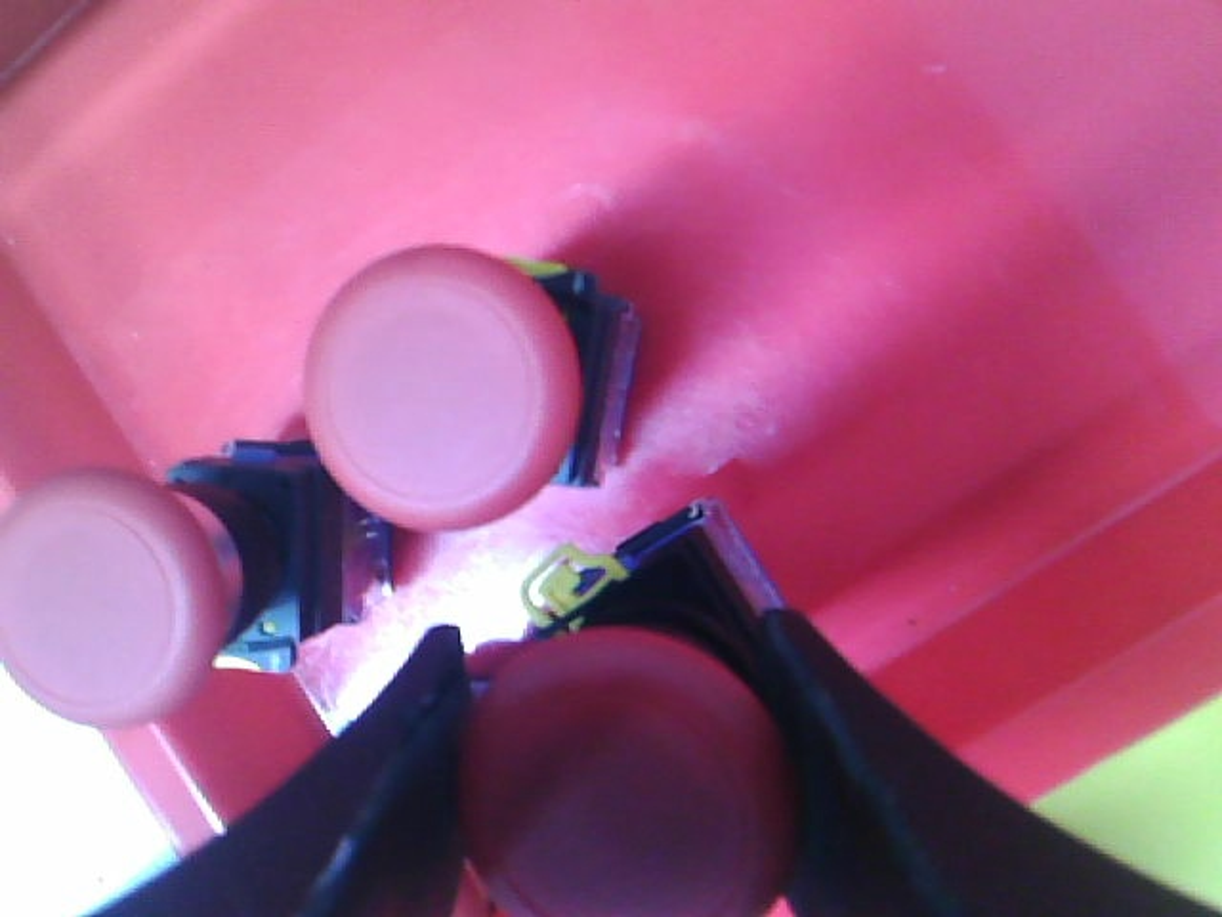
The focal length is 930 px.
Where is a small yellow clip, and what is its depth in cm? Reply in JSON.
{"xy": [569, 577], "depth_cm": 13.2}
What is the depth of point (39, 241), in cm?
21.7
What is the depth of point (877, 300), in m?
0.187
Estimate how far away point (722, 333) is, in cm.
19.3
